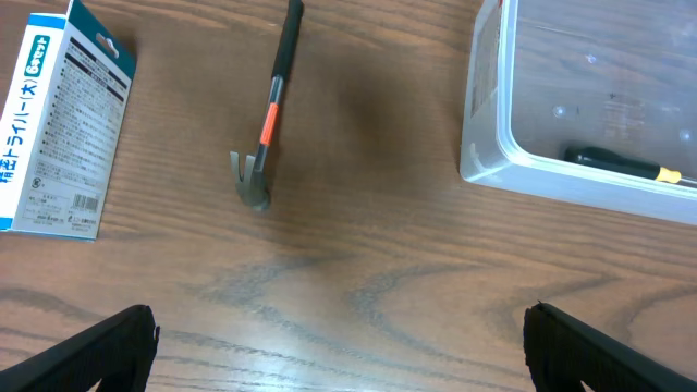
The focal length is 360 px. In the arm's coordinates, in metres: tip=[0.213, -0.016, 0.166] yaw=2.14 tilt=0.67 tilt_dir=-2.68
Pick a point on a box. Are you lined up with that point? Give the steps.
Box: at (61, 120)
Spot straight below the gripper: (328, 289)
Gap right in the picture: about -0.170 m
Gap up in the picture: about 0.103 m
Picture right, in the arm's axes = (cos(yaw), sin(yaw)) = (cos(2.14), sin(2.14)) = (-0.539, 0.842)
Picture up, in the arm's axes = (-sin(yaw), cos(yaw)) = (-0.842, -0.539)
Move = gap right * picture right + gap up * picture up = -0.170 * (-0.539, 0.842) + 0.103 * (-0.842, -0.539) = (0.005, -0.199) m
New position = tip + move = (0.213, -0.016) + (0.005, -0.199) = (0.218, -0.215) m
Distance to move = sqrt(0.005^2 + (-0.199)^2) = 0.199 m
Lined up (within 0.02 m)? 0.199 >= 0.02, so no
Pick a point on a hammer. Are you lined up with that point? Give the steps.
Hammer: at (251, 180)
Spot straight below the gripper: (328, 289)
Gap right in the picture: about -0.058 m
Gap up in the picture: about 0.078 m
Picture right, in the arm's axes = (cos(yaw), sin(yaw)) = (cos(2.14), sin(2.14)) = (-0.539, 0.842)
Picture up, in the arm's axes = (-sin(yaw), cos(yaw)) = (-0.842, -0.539)
Move = gap right * picture right + gap up * picture up = -0.058 * (-0.539, 0.842) + 0.078 * (-0.842, -0.539) = (-0.034, -0.091) m
New position = tip + move = (0.213, -0.016) + (-0.034, -0.091) = (0.179, -0.107) m
Distance to move = sqrt((-0.034)^2 + (-0.091)^2) = 0.097 m
Lined up (within 0.02 m)? 0.097 >= 0.02, so no
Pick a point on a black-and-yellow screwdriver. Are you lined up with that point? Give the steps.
Black-and-yellow screwdriver: at (594, 157)
Spot straight below the gripper: (328, 289)
Gap right in the picture: about 0.226 m
Gap up in the picture: about 0.110 m
Picture right, in the arm's axes = (cos(yaw), sin(yaw)) = (cos(2.14), sin(2.14)) = (-0.539, 0.842)
Picture up, in the arm's axes = (-sin(yaw), cos(yaw)) = (-0.842, -0.539)
Move = gap right * picture right + gap up * picture up = 0.226 * (-0.539, 0.842) + 0.110 * (-0.842, -0.539) = (-0.214, 0.131) m
New position = tip + move = (0.213, -0.016) + (-0.214, 0.131) = (-0.001, 0.115) m
Distance to move = sqrt((-0.214)^2 + 0.131^2) = 0.251 m
Lined up (within 0.02 m)? 0.251 >= 0.02, so no
